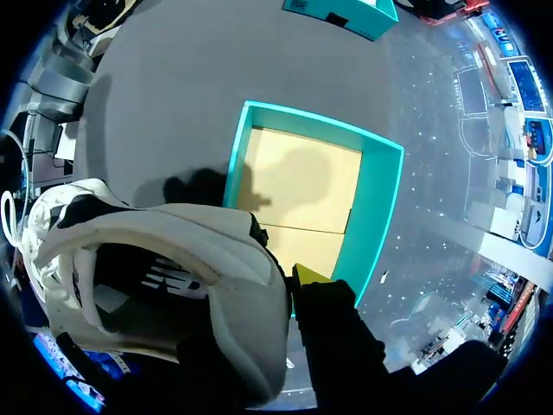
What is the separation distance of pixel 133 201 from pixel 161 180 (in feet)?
0.36

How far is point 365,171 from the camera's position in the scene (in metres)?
0.40

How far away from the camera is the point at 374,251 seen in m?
0.33

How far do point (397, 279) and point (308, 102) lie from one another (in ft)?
2.11

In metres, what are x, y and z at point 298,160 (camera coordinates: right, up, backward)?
(0.039, 0.086, -0.398)

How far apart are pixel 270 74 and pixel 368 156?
0.30m

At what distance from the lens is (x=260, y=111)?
0.865ft

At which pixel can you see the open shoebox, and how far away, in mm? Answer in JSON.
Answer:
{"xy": [380, 199], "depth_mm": 334}

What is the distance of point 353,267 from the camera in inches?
14.87

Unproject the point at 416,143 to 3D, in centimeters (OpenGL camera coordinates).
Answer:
(42.1, 17.5, -43.6)

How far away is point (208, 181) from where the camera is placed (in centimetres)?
38.4

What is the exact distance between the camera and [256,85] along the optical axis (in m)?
0.36

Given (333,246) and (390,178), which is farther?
(333,246)

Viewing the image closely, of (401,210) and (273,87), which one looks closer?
(273,87)

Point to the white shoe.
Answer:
(174,260)

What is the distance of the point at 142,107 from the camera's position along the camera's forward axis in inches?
12.69

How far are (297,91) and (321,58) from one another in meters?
0.13

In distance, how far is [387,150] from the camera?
0.31 m

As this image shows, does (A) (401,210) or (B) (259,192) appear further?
(A) (401,210)
